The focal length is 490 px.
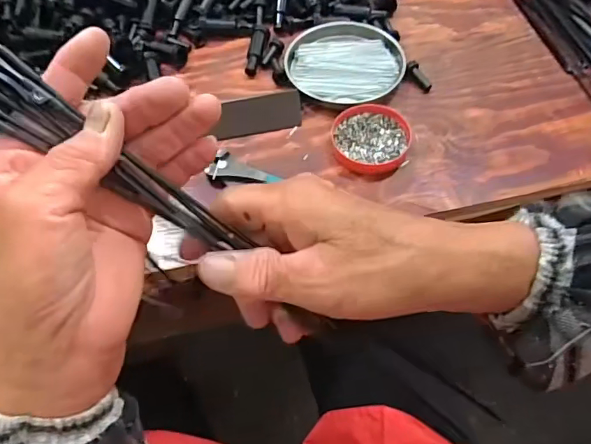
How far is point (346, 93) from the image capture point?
21.88 inches

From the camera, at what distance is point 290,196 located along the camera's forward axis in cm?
22.4

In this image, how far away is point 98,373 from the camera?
0.691 ft

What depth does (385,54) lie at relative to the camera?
0.589 meters

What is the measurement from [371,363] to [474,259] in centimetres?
40.1

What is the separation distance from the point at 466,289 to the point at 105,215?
170mm

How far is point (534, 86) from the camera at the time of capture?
1.843 ft

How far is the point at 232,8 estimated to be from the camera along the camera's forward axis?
2.061 ft

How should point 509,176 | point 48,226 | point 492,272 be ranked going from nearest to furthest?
1. point 48,226
2. point 492,272
3. point 509,176

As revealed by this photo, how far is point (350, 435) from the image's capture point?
52.9 cm

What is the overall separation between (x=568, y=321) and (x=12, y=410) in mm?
233

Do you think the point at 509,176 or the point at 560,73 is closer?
the point at 509,176

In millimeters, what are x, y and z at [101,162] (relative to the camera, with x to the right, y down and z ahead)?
(-82, -25, 206)

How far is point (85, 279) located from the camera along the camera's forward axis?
0.200m

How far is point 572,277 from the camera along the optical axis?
8.50 inches

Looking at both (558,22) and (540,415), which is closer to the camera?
(558,22)

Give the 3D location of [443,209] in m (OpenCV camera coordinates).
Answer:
(0.145, -0.012, 0.478)

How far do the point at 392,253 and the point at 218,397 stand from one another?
66.0 cm

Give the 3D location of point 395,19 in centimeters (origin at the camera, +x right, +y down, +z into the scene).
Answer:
(12.7, -25.7, 62.4)

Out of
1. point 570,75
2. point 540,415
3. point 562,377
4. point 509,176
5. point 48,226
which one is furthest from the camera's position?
point 540,415

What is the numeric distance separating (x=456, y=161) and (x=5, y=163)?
1.378ft

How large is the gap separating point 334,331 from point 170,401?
34.6cm

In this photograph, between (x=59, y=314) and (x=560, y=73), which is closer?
(x=59, y=314)
